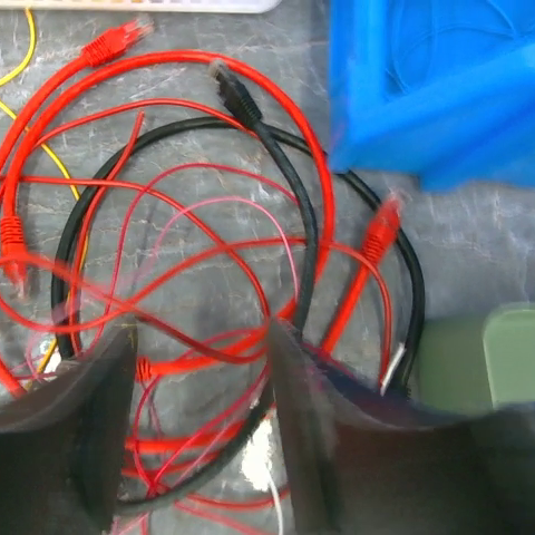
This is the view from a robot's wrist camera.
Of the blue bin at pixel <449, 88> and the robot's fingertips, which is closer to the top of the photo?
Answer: The blue bin at pixel <449, 88>
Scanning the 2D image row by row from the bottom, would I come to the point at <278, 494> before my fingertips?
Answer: Yes
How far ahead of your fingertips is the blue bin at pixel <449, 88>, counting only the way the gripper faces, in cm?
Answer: ~6.5 cm
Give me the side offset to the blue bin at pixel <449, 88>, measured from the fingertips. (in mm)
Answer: Right 87 mm
